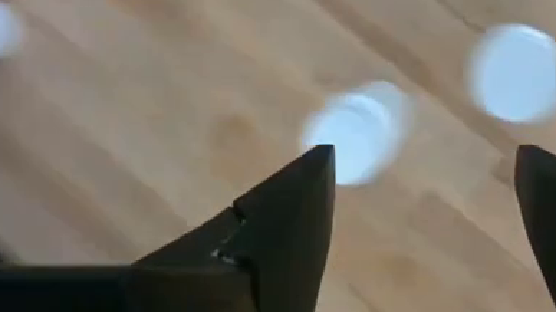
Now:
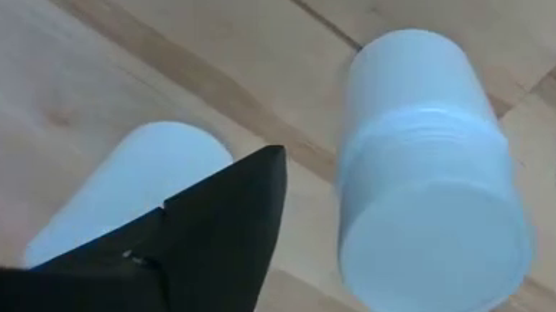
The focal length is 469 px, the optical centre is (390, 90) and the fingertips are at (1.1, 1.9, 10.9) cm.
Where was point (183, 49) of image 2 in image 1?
[389, 37]
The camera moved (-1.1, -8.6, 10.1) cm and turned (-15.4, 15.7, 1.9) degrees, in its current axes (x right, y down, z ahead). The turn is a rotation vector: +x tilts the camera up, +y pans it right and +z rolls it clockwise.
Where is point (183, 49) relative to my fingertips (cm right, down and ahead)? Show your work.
Same point in image 1: (389, 37)
Lens distortion: small
Without the rotation = (389, 37) rotated by (15.4, -15.7, -1.9) degrees = (247, -102)
Parallax in y = -102 − 49 = -151 px
Pixels from centre = -102 − 90 = -192 px
Depth = (focal length × move down − pixels from centre × move ahead) ÷ parallax = (469 × (-8.6) − (-192) × 10.1) ÷ (-151) = (-4033.4 − (-1939.2)) ÷ (-151) = -2094.2 ÷ (-151) = 13.9 cm
Right of the camera = (x − centre x) × depth ÷ focal length = (183 − 390) × 13.9 ÷ 469 = -6.1 cm
Down from the camera = (y − centre y) × depth ÷ focal length = (49 − 90) × 13.9 ÷ 469 = -1.2 cm
Offset = (right, down, depth) − fingertips = (-6.1, -1.2, 13.9) − (1.1, 1.9, 10.9) = (-7.2, -3.1, 3.0) cm
Is that point where the fingertips would close? no
